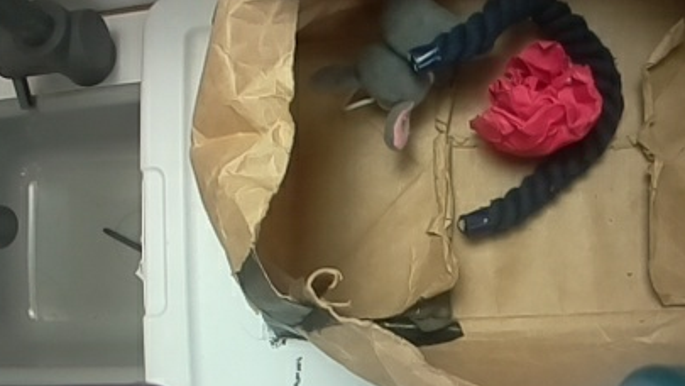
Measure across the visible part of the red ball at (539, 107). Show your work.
True size ≈ 5.3 cm
Edges: (502, 153), (576, 62)
Apparent size = √((576 - 502)² + (153 - 62)²) = 117 px
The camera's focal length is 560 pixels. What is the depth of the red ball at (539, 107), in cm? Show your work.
Distance = focal length × true size / apparent size = 560 × 5.3 / 117 = 25.4 cm
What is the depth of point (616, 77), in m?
0.278
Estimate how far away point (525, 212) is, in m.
0.278
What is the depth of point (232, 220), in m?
0.181
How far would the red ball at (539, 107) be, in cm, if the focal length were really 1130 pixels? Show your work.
Distance = focal length × true size / apparent size = 1130 × 5.3 / 117 = 51.2 cm
